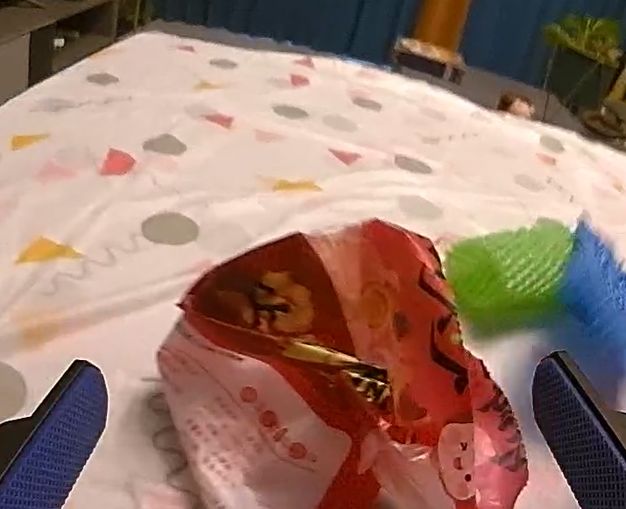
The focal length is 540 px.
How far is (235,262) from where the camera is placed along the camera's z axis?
0.556 ft

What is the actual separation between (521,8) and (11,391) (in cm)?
329.6

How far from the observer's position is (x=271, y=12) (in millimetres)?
2972

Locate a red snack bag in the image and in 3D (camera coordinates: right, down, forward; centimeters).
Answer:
(345, 431), at (0.9, 5.2, 15.1)

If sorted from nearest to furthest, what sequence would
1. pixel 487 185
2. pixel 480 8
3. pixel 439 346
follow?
pixel 439 346 < pixel 487 185 < pixel 480 8

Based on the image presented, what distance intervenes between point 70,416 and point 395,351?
0.099 meters

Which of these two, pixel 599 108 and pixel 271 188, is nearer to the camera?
pixel 271 188

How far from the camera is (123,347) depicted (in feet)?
0.687

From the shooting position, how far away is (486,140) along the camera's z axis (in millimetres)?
508

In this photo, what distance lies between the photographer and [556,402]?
9.8 centimetres

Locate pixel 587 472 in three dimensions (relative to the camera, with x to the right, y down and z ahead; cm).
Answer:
(4.9, 4.0, 8.2)

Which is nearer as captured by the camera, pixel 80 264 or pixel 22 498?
pixel 22 498

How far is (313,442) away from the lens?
0.518 feet

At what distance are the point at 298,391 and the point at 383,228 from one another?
0.058 meters

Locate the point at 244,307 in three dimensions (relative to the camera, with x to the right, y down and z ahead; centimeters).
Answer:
(-2.2, 1.7, 17.0)

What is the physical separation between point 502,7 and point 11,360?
10.663ft

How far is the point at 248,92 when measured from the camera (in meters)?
0.480

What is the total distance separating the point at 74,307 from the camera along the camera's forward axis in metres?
0.220

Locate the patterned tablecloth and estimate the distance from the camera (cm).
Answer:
[117,203], 29.2 cm
